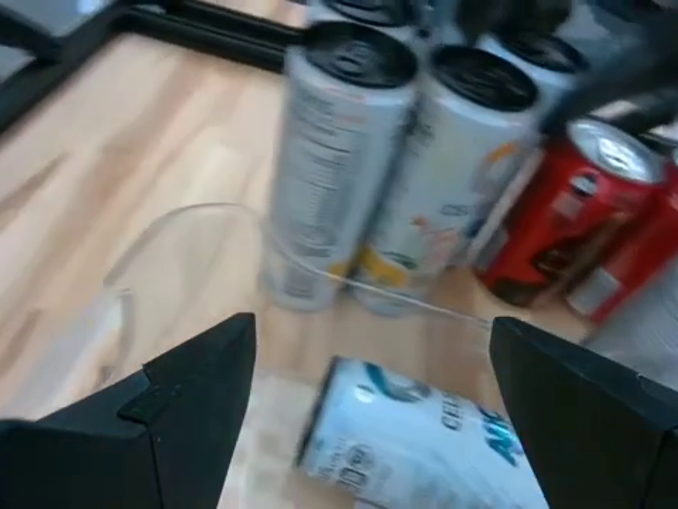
[request] whats closer to the camera the surface at column 310, row 297 or the surface at column 4, row 43
A) the surface at column 310, row 297 B) the surface at column 4, row 43
[reply] A
[request] does the surface at column 266, row 422 sit closer to the lens than the surface at column 260, row 211 does
A) No B) Yes
[reply] B
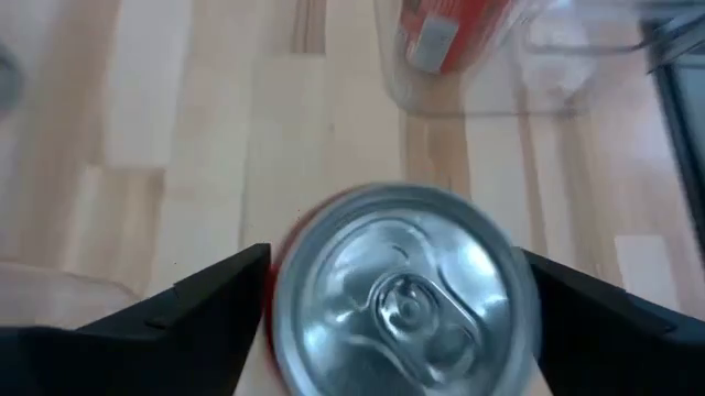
[request] whats closer to the camera the surface at column 46, row 240 or the surface at column 21, row 39
A) the surface at column 46, row 240 B) the surface at column 21, row 39
[reply] A
[request] does the surface at column 234, row 378 sit closer to the lens than the surface at column 273, row 242 does
A) Yes B) No
[reply] A
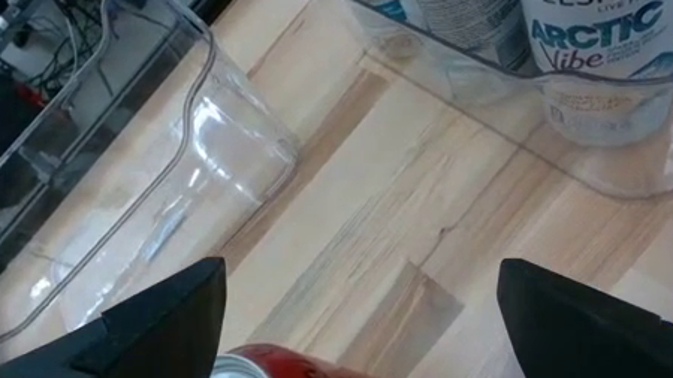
[request] whats closer to the camera the surface at column 619, row 229 or the surface at column 480, row 132
A) the surface at column 480, row 132 B) the surface at column 619, row 229
[reply] B
[request] does the surface at column 582, row 166 sit closer to the lens than the surface at column 111, row 242 does
A) Yes B) No
[reply] A
